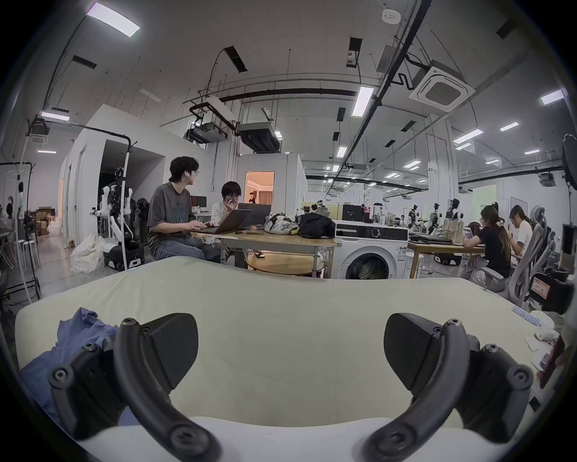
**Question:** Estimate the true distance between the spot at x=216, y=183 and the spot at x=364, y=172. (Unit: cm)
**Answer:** 682

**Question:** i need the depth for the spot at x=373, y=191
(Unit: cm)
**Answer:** 742

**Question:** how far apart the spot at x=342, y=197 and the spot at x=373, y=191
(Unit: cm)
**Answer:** 163

